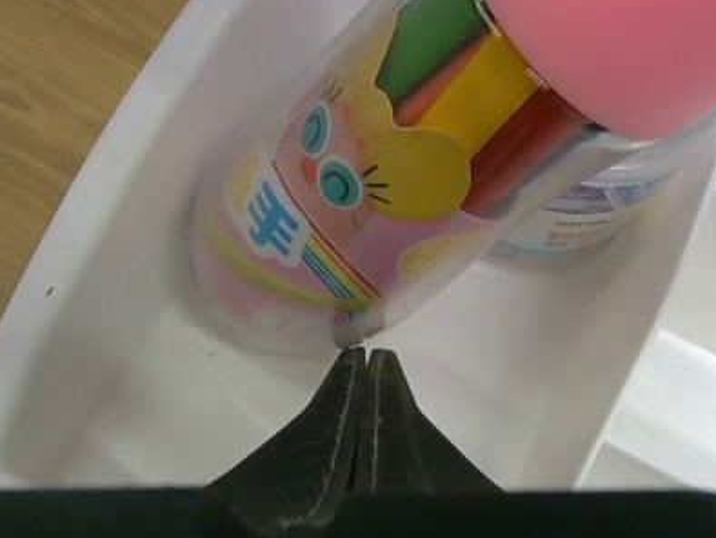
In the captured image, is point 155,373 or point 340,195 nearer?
point 340,195

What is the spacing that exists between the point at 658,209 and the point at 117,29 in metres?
0.391

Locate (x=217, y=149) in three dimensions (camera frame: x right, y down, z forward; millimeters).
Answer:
(-28, -23, 142)

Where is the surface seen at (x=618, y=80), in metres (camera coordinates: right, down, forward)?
(0.032, -0.023, 0.085)

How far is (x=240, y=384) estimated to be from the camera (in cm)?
16.1

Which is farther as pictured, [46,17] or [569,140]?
[46,17]

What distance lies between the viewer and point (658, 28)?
0.261 ft

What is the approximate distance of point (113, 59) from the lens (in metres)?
0.443

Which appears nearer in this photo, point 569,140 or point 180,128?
point 569,140

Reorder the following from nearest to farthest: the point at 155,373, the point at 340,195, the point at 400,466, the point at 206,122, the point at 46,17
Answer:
the point at 400,466 → the point at 340,195 → the point at 206,122 → the point at 155,373 → the point at 46,17

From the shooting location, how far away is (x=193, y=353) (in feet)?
0.521

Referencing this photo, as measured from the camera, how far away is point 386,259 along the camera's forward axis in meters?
0.121

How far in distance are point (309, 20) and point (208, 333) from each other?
0.072m

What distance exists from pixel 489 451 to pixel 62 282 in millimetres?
97

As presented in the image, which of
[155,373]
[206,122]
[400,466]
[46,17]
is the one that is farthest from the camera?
[46,17]

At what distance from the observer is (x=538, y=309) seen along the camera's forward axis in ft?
0.554

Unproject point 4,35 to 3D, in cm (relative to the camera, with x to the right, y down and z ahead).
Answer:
(-21.5, -14.2, 44.3)

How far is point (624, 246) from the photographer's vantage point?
0.164m

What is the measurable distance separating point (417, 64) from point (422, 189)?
19 millimetres

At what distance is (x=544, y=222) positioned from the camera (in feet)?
0.515

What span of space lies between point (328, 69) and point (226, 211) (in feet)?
0.109

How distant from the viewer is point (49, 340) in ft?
0.416

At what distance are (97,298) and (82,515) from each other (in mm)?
105
